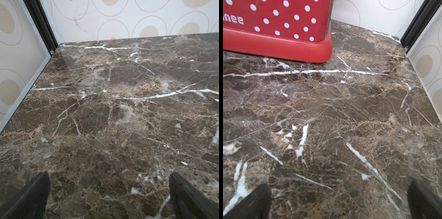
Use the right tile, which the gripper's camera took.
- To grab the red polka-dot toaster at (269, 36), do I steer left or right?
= left
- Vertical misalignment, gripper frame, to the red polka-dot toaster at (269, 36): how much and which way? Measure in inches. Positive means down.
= -3.2
